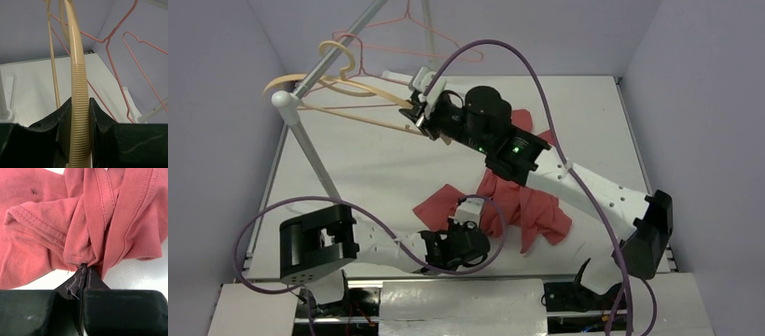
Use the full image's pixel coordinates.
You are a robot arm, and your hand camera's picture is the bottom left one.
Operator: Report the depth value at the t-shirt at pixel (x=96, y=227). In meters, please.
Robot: 0.103 meters.
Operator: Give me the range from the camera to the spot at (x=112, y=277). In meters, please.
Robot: 0.160 meters.
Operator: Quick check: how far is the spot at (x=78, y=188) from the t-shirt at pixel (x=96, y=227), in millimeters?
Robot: 53 millimeters.
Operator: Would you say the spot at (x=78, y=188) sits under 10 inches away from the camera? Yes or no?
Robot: Yes.
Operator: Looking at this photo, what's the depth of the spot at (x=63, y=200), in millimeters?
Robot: 125 millimeters.
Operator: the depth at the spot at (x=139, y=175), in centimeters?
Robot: 9.2 centimeters.
